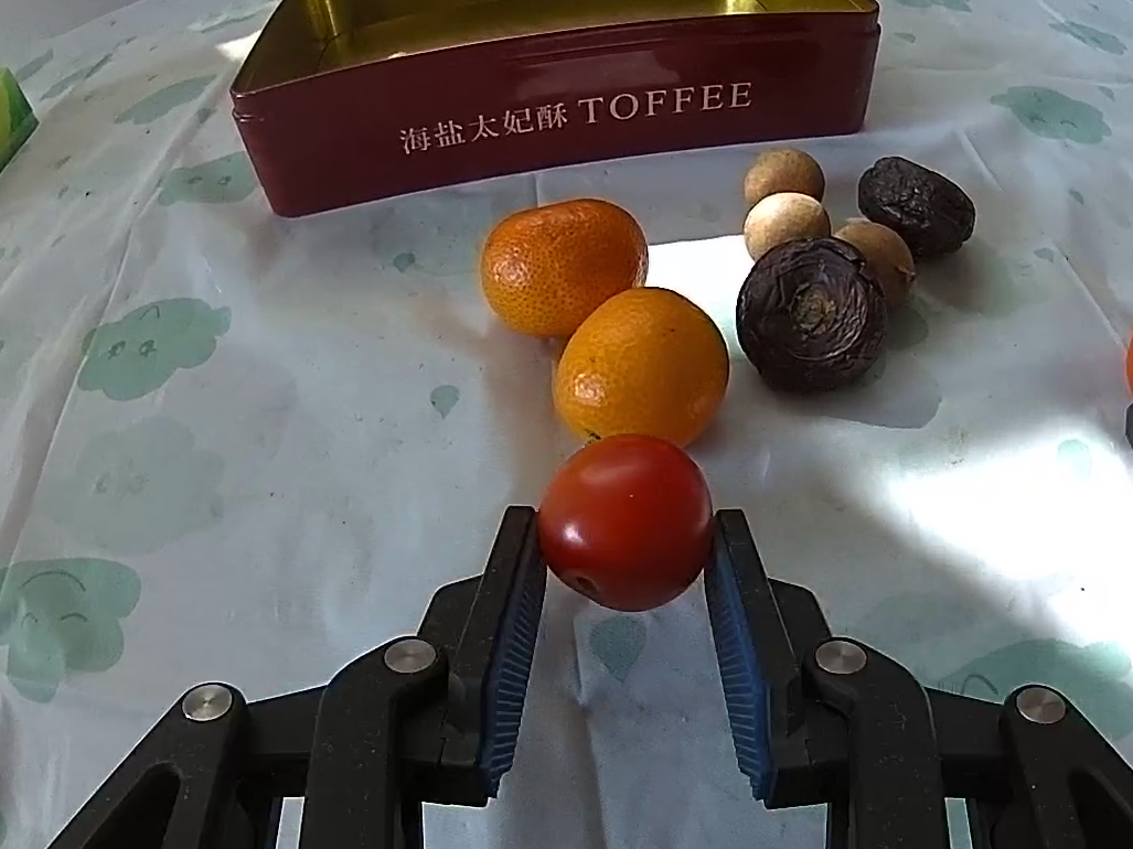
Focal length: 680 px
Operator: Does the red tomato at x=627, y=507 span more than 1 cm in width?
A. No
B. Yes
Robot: B
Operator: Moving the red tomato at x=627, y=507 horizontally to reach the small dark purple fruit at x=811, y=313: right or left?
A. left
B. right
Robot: B
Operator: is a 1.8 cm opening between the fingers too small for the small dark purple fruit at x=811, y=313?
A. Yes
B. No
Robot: A
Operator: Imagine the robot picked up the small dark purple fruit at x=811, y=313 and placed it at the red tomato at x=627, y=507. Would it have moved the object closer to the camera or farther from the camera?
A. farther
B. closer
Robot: B
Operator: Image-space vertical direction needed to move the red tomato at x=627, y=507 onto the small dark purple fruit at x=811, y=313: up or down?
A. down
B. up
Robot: B
